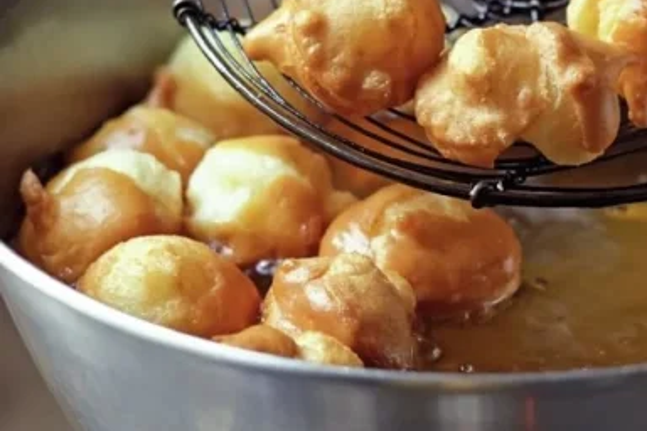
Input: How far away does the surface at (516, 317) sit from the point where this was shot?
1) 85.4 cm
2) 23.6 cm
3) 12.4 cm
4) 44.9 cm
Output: 4)
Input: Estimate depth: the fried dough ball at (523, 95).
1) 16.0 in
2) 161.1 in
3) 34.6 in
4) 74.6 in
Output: 1)
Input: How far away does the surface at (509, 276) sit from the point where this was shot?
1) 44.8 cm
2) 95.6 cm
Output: 1)
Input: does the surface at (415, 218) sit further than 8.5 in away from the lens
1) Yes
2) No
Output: 1)
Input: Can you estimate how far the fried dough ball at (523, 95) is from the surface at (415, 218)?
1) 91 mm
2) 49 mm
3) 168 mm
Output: 2)
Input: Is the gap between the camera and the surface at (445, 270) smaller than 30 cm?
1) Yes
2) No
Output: 2)
